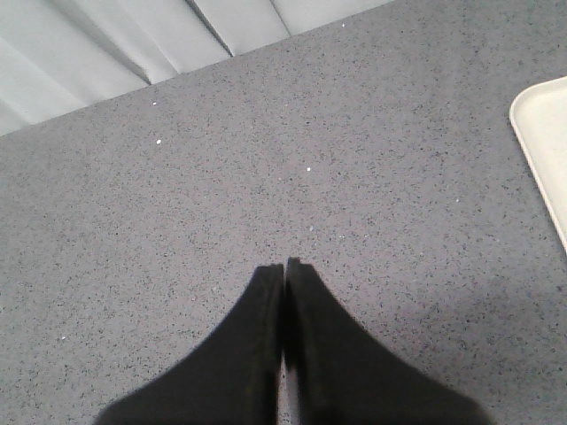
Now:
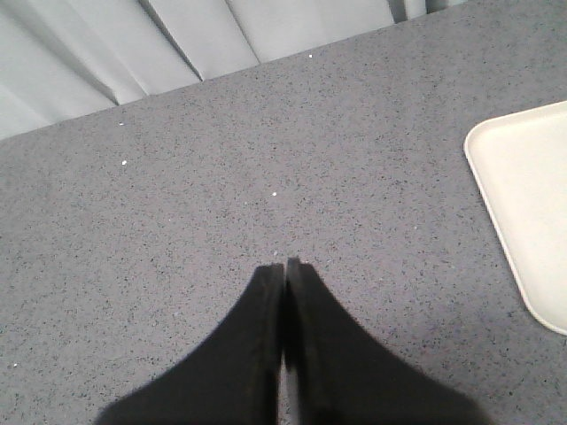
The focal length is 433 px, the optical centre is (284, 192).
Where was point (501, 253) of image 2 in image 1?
[550, 225]
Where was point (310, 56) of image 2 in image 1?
[343, 25]
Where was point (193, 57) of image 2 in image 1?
[223, 33]
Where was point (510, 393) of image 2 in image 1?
[560, 369]
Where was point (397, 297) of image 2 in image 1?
[438, 272]
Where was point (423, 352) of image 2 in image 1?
[466, 327]
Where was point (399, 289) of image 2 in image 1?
[440, 264]
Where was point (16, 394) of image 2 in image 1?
[65, 365]
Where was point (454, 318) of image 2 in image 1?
[499, 292]
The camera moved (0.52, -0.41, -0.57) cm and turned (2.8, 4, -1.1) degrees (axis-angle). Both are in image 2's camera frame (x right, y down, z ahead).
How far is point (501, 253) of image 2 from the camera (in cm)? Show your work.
In image 1: (550, 225)
Lens distortion: small
With the camera's turn undone = (550, 225) rotated by (-2.8, -4, 1.1) degrees = (510, 249)
Parallax in x = 510 - 501 = 9 px, too small to triangulate
Estimated depth ≈ 38.9 cm
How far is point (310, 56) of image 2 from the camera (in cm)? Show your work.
In image 1: (343, 25)
Lens distortion: small
With the camera's turn undone = (343, 25) rotated by (-2.8, -4, 1.1) degrees = (315, 51)
Parallax in x = 315 - 310 = 5 px, too small to triangulate
Estimated depth ≈ 60.2 cm
